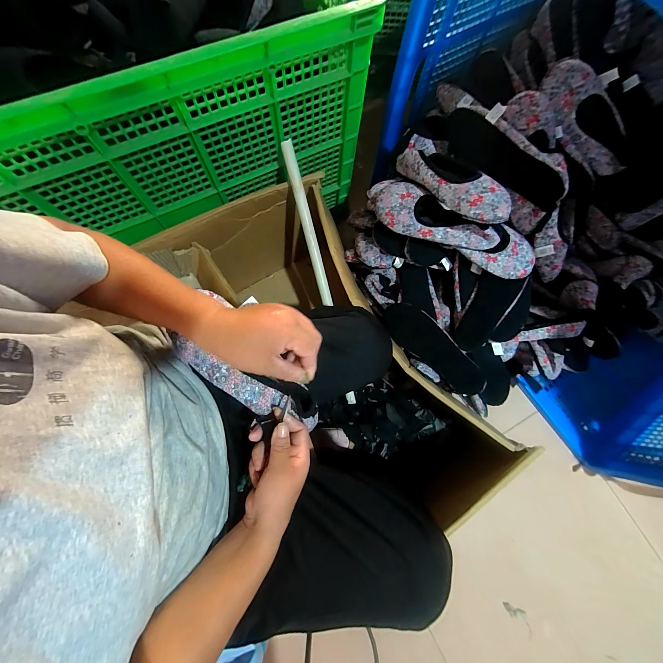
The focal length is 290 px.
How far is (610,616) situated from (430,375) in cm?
78.4

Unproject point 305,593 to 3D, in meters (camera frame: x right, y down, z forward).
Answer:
(-0.030, 0.306, 0.337)

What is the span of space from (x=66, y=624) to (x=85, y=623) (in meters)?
0.014

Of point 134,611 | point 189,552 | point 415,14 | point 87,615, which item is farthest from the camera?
point 415,14

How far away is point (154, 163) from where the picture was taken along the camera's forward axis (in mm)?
516

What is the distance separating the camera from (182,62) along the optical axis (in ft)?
1.307

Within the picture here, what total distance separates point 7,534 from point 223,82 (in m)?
0.581

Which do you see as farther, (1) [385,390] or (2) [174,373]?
(1) [385,390]

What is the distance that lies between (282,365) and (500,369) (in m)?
0.607

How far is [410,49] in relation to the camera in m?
0.571

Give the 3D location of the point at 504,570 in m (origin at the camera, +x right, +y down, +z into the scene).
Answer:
(0.438, 0.604, 0.730)

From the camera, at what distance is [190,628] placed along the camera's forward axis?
0.940 ft

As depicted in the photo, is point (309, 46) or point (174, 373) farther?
point (309, 46)

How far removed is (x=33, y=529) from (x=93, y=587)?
66mm

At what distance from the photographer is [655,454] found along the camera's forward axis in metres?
0.689

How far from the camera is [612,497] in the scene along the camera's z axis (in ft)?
2.576

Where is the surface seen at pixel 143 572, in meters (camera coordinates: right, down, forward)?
(-0.154, 0.198, 0.237)

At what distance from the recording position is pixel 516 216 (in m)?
0.625

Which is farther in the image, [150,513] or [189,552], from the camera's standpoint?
[189,552]

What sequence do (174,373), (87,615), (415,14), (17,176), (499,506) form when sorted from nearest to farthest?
(87,615)
(174,373)
(17,176)
(415,14)
(499,506)

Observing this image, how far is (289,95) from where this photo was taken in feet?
1.718

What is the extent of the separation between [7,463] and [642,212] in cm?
115.2

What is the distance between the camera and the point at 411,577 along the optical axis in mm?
324
